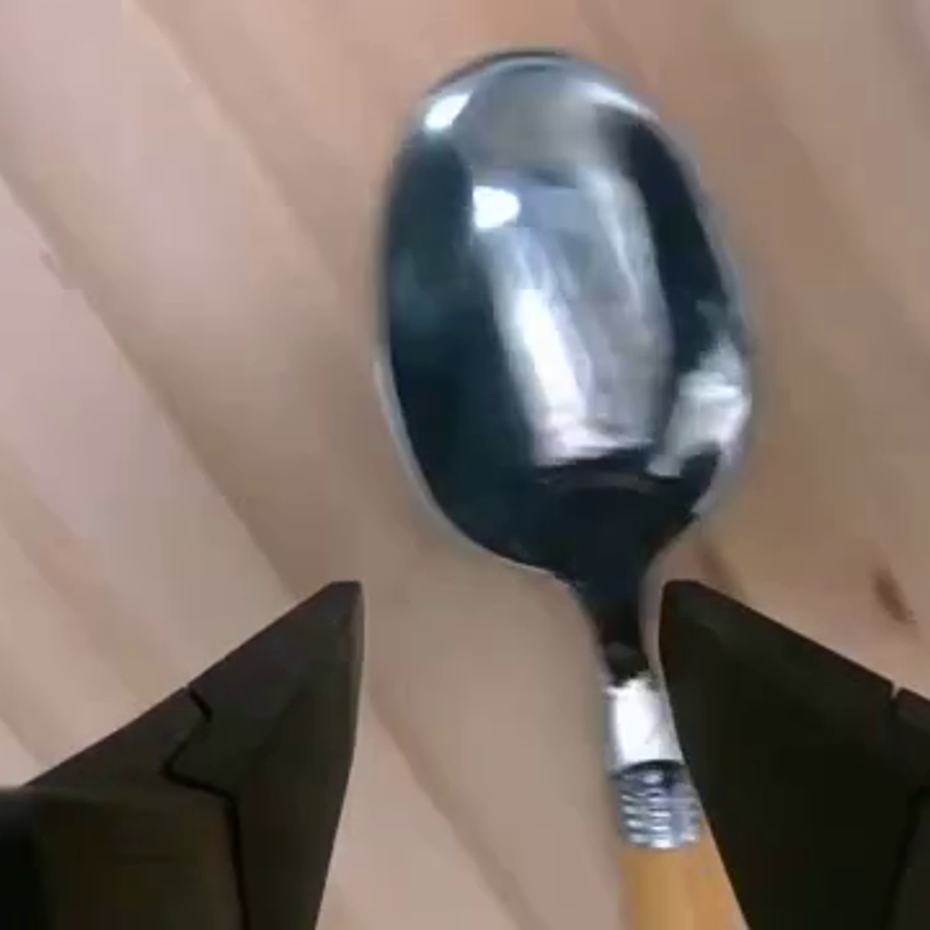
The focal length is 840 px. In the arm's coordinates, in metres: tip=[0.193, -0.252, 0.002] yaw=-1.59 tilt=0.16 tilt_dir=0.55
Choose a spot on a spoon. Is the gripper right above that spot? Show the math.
Spoon: pixel (564, 324)
Spot straight below the gripper: (527, 596)
Offset right in the picture ≈ 0.002 m
Offset up in the picture ≈ 0.037 m
Picture right, in the arm's axes = (cos(yaw), sin(yaw)) = (cos(-1.59), sin(-1.59)) = (-0.019, -1.000)
Picture up, in the arm's axes = (-sin(yaw), cos(yaw)) = (1.000, -0.019)
Move = offset right * picture right + offset up * picture up = 0.002 * (-0.019, -1.000) + 0.037 * (1.000, -0.019) = (0.037, -0.003) m
Goal = tip + move = (0.193, -0.252) + (0.037, -0.003) = (0.230, -0.255) m
Distance to move = sqrt(0.037^2 + (-0.003)^2) = 0.037 m
Lined up (within 0.02 m)? 0.037 >= 0.02, so no
